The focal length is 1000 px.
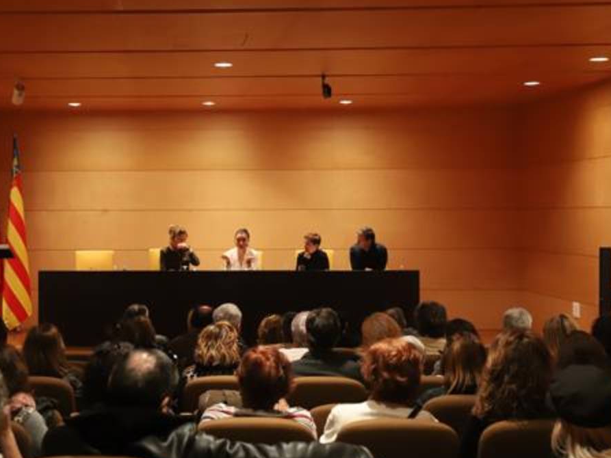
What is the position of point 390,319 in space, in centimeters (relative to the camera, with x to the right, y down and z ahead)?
(49, 52, 576)

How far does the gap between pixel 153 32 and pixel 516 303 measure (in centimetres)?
764

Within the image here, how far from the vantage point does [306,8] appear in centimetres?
716

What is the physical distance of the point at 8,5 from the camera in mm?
6910

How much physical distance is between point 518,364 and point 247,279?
22.2ft

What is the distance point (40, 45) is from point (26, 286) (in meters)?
4.75

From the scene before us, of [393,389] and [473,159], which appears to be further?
[473,159]

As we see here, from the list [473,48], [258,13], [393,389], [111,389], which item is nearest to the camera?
[111,389]

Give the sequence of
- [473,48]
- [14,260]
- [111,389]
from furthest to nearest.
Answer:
[14,260] → [473,48] → [111,389]

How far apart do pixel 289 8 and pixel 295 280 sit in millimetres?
3765

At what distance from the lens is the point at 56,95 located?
467 inches

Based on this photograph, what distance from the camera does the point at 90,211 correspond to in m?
13.7

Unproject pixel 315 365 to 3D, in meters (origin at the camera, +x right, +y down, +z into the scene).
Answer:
(0.05, 0.74, 5.42)

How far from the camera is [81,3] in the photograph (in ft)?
22.7

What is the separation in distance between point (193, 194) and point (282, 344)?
288 inches

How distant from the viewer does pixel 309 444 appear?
2712 mm

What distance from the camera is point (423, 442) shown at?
344 cm

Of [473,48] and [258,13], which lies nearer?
[258,13]

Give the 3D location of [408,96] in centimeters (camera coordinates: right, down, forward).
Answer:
(127, -163, 1238)

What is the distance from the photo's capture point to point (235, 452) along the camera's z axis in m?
2.70

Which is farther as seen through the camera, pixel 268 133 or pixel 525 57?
pixel 268 133

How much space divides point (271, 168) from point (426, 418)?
33.1ft

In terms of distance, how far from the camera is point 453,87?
38.0 feet
